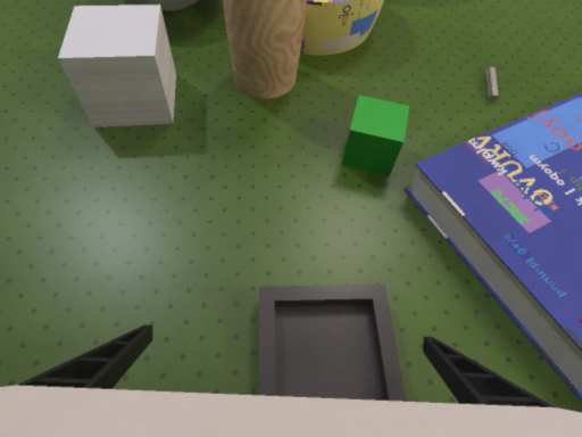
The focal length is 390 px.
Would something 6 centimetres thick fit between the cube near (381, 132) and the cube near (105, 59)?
Yes
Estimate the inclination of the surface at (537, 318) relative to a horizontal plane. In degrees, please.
90
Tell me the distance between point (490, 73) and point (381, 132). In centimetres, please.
13
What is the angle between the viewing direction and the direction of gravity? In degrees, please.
33
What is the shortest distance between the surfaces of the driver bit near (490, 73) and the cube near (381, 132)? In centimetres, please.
8
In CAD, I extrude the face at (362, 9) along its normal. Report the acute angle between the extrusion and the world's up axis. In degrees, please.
85
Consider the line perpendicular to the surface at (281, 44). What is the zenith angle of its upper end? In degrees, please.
88
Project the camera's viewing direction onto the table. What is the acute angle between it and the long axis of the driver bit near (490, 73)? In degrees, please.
8
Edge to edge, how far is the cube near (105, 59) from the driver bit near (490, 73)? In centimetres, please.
21
